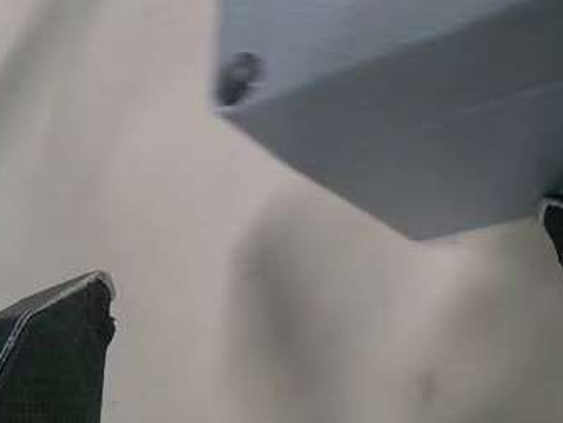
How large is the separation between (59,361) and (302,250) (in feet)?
0.198

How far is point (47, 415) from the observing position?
7.8cm

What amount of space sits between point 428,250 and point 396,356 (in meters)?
0.020

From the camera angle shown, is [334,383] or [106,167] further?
[106,167]

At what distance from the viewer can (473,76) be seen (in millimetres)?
71

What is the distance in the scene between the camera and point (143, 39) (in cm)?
18.9

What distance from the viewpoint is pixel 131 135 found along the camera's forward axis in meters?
0.176

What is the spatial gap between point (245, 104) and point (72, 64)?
0.472ft

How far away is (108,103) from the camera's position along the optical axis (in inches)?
7.35

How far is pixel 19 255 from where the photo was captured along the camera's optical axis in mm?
183

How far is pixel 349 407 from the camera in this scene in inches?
4.56

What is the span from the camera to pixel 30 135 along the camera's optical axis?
201mm

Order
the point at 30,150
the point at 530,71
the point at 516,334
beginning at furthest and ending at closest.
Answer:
the point at 30,150, the point at 516,334, the point at 530,71

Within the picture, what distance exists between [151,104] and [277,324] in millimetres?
77

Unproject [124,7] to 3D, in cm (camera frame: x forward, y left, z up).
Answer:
(20.0, 4.8, 6.2)

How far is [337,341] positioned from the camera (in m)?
0.122

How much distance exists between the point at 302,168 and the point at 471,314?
4.2cm

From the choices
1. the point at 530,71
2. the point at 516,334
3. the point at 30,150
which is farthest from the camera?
the point at 30,150

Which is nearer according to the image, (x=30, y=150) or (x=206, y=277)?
(x=206, y=277)

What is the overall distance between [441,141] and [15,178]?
0.151 m

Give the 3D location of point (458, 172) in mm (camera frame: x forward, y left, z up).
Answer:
(93, -25, 6)

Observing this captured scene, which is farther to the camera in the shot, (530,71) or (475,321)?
(475,321)

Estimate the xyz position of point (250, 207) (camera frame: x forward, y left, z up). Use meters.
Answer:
(0.144, 0.007, 0.001)
